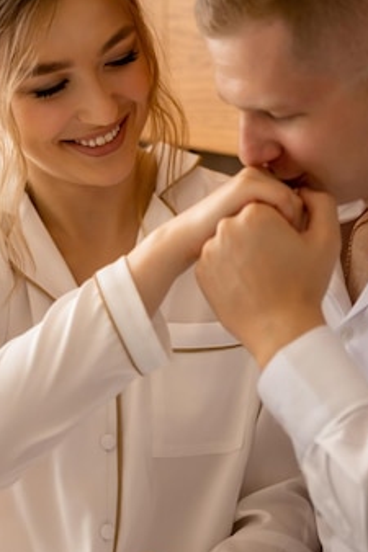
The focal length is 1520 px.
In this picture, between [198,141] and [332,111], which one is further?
[198,141]

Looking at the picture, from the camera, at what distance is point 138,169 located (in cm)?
197

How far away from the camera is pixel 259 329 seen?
140cm

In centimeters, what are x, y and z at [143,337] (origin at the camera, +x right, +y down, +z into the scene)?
(-4, 6, 153)

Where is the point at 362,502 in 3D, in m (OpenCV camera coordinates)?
(0.15, 0.19, 1.29)

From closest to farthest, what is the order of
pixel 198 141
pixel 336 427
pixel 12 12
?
pixel 336 427
pixel 12 12
pixel 198 141

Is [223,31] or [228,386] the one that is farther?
[228,386]

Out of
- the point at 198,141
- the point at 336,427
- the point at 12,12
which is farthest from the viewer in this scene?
the point at 198,141

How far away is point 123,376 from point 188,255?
0.47 ft

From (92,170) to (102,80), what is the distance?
0.11 m

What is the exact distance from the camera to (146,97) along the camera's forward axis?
1.84 m

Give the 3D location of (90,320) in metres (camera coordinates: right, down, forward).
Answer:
(-0.09, 0.05, 1.54)

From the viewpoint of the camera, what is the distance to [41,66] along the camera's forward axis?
5.74ft

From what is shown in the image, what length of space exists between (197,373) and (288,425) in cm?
52

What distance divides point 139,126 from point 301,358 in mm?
585

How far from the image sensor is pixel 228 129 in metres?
2.33

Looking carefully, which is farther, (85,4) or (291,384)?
(85,4)

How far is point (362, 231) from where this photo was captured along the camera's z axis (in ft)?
5.62

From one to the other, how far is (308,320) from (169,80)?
1063 millimetres

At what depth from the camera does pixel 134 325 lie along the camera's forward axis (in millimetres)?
1524

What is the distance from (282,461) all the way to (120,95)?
488 millimetres

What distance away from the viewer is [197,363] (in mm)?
1867

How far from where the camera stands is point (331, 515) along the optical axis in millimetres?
1346
